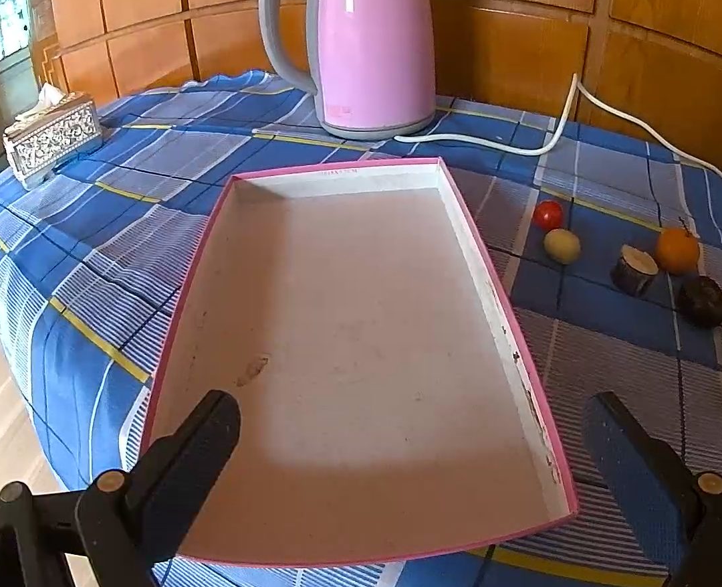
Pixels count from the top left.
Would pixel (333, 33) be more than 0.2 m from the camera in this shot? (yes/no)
Yes
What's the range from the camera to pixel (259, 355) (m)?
0.230 m
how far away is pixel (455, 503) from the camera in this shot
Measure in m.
0.162 m
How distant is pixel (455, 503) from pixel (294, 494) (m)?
0.072 m
